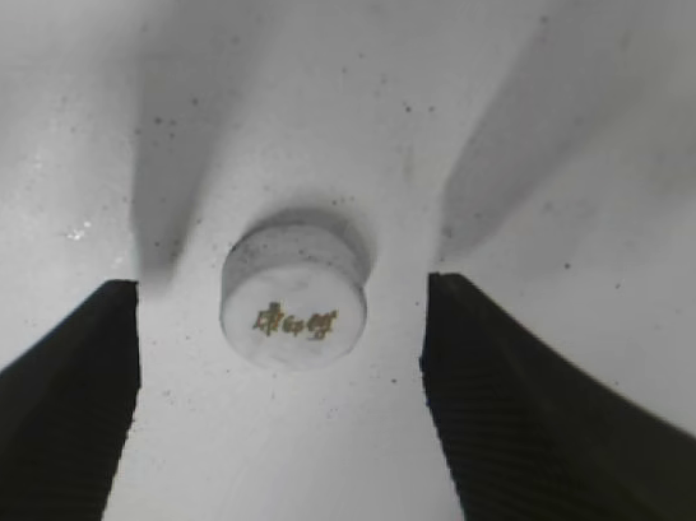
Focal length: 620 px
- In the tool frame, what's the up-or-down component of the offset to the cap @ (293, 298) from the tool axis (cm)?
= 0.7 up
